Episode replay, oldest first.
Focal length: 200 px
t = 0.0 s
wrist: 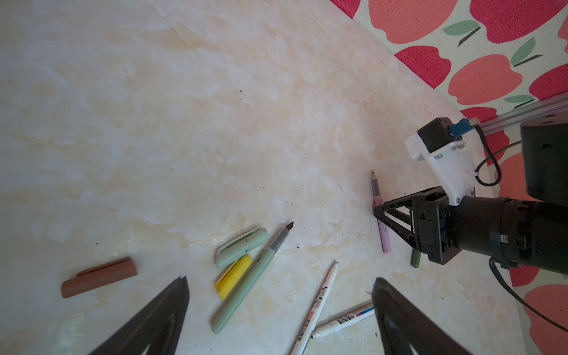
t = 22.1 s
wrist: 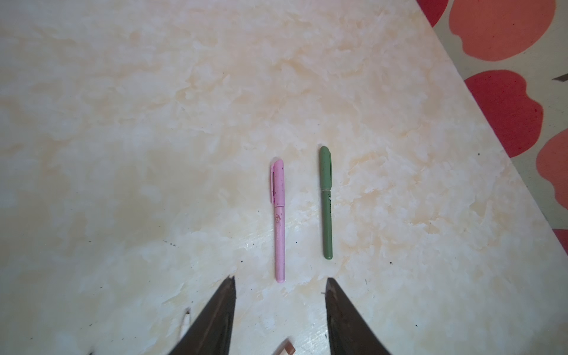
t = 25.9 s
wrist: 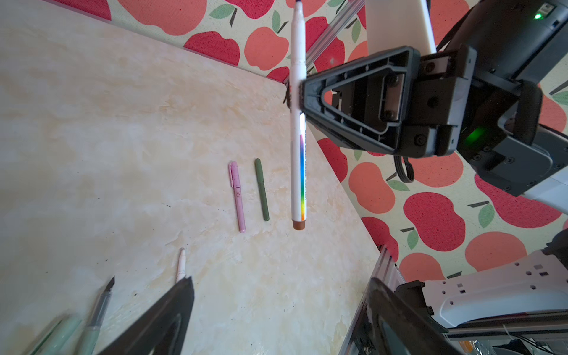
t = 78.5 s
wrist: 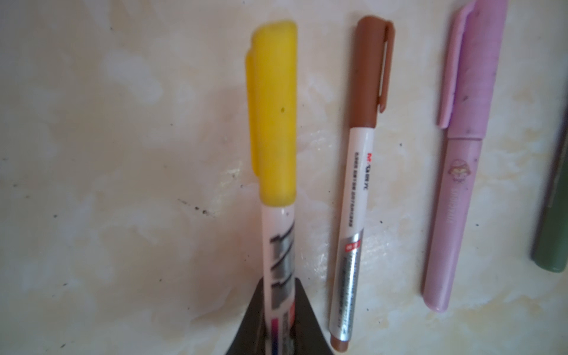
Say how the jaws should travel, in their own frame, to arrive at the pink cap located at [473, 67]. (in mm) The move is 85 mm to the right, 87 mm up and 33 mm forward.
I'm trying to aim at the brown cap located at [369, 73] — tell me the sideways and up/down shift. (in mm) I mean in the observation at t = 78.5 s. I'd say 38 mm to the right and 85 mm up.
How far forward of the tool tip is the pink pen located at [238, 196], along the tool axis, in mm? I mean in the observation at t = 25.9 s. It's 256 mm.
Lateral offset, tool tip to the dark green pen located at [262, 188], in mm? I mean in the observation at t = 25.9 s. 33 mm to the left, approximately.
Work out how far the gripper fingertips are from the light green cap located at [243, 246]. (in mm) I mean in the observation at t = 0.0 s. About 110 mm straight-line.
